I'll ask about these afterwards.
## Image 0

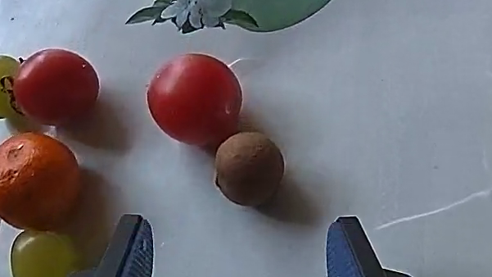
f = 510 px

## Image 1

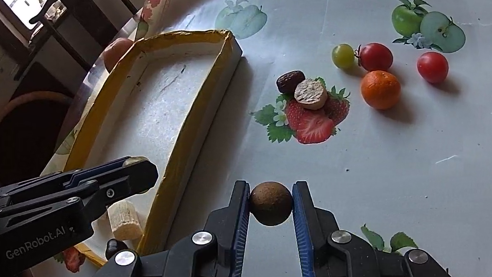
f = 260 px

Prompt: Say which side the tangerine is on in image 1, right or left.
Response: Right.

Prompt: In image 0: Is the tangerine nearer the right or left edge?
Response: Left.

